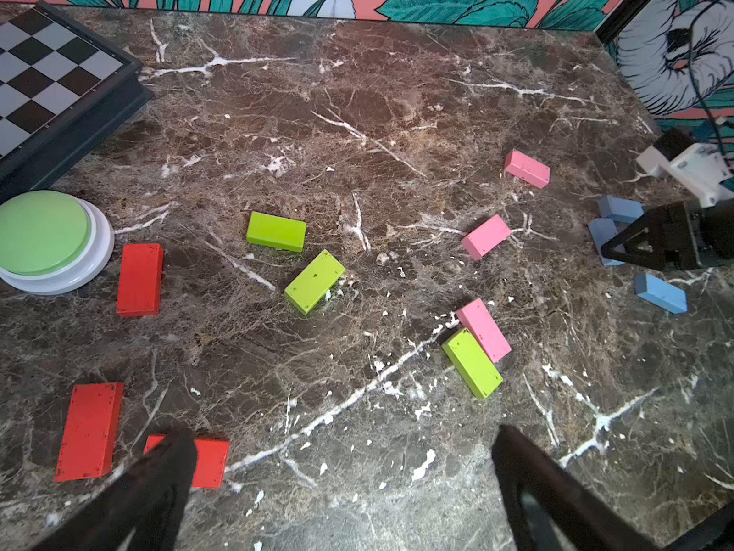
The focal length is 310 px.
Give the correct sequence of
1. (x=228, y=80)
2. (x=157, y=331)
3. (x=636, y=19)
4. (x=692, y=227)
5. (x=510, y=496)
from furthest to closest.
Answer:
(x=636, y=19) > (x=228, y=80) > (x=692, y=227) > (x=157, y=331) > (x=510, y=496)

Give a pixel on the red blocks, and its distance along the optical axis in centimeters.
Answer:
(141, 279), 25.9 centimeters

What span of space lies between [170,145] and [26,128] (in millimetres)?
115

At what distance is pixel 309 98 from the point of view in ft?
1.314

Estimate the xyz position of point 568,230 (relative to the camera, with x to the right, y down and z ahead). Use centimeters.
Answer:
(27.7, -6.0, 45.1)

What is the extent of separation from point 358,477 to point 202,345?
178mm

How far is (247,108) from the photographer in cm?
36.8

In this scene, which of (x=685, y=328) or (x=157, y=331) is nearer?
(x=157, y=331)

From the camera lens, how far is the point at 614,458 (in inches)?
13.97

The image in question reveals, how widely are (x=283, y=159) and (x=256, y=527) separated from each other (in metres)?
0.338

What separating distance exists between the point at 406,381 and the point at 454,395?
0.174 ft

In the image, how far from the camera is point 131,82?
30.8 cm

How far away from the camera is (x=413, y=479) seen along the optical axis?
0.288 metres

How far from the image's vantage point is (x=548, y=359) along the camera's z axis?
1.221ft

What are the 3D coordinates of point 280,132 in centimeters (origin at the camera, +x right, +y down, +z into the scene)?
(-10.8, -16.6, 37.0)

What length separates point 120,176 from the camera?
29.7 cm

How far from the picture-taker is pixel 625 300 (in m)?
0.437

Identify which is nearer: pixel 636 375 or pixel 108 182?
pixel 108 182
